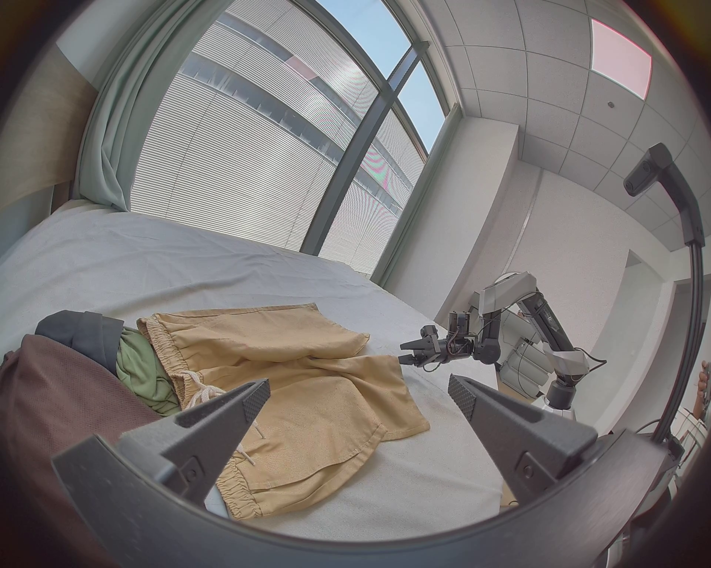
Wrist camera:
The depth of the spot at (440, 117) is 1.965 m.
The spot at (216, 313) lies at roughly 0.346 m from the camera.
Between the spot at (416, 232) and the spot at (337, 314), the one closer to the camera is the spot at (337, 314).
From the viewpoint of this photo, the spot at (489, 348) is 0.395 m away.
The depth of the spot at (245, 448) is 0.156 m.
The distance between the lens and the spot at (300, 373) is 0.312 m.
